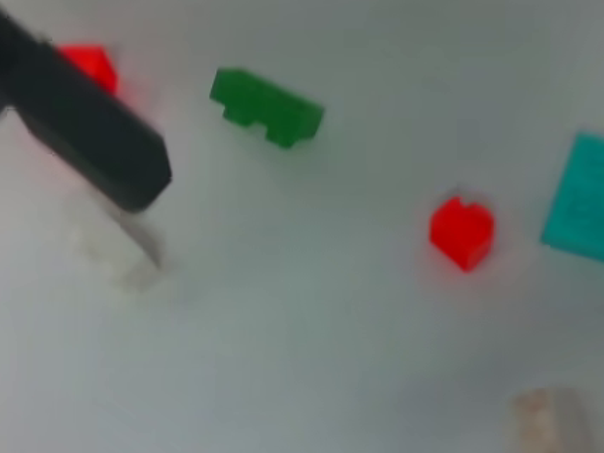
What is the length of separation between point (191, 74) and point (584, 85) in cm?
12.2

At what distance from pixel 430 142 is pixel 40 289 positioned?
0.418 feet

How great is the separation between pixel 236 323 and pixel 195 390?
23mm

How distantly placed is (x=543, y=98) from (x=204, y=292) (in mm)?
117

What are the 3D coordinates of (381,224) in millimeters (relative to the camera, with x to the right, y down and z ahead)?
(24, -1, 255)

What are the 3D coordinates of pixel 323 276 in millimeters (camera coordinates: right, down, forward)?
(6, 15, 251)

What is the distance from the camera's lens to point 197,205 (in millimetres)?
265

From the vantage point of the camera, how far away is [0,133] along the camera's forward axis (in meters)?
0.284

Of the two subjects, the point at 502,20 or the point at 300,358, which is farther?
the point at 502,20

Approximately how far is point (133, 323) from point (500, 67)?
0.446ft

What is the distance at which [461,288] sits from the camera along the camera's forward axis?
24.4 cm

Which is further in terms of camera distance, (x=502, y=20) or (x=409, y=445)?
(x=502, y=20)

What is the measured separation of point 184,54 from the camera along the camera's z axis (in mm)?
285

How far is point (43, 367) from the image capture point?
252mm

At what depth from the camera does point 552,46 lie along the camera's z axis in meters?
0.268

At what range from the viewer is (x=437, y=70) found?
0.271 metres

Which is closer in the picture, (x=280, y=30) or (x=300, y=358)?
(x=300, y=358)

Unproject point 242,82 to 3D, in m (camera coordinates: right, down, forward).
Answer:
(-0.018, -0.044, 0.264)

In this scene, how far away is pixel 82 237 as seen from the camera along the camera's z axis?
0.255 meters

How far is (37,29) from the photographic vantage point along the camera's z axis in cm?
29.8

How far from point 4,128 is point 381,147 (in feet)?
0.407
